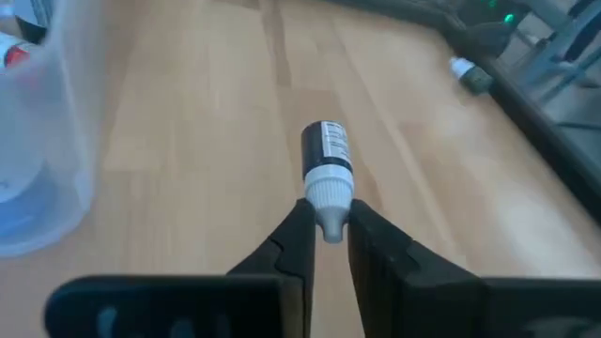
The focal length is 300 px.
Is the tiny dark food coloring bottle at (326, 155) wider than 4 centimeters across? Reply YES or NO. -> NO
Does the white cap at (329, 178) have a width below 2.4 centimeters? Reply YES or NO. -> YES
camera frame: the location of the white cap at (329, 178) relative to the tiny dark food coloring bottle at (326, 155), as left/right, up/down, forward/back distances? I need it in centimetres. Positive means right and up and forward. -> [+0.0, -0.8, -0.7]
